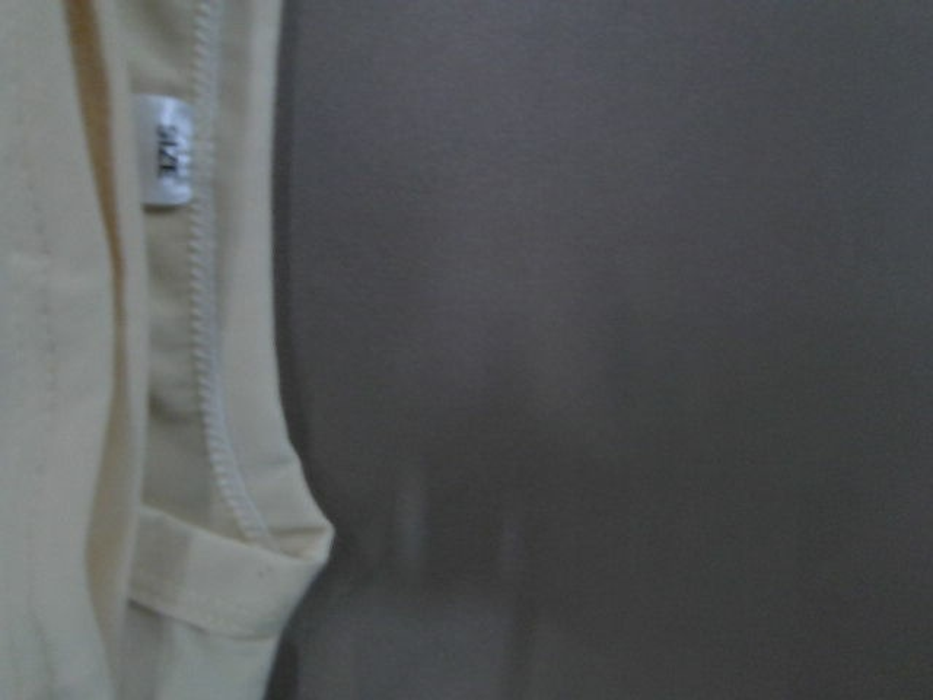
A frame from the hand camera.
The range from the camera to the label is five inches.
